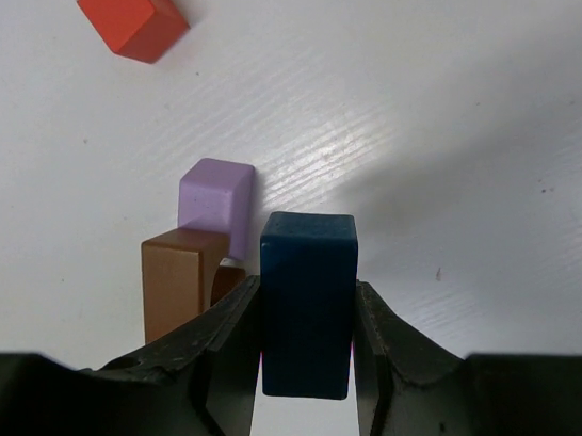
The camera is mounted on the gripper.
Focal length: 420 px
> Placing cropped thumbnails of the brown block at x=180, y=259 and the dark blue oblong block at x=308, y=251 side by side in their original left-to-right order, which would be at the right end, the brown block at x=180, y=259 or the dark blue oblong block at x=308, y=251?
the dark blue oblong block
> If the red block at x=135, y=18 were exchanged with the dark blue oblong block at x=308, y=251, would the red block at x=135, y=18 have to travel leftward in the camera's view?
no
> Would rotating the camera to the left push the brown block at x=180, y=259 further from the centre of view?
no
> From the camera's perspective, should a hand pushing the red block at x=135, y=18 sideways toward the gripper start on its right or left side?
left
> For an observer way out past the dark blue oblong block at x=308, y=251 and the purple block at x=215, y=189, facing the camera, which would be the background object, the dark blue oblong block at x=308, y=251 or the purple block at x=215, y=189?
the dark blue oblong block
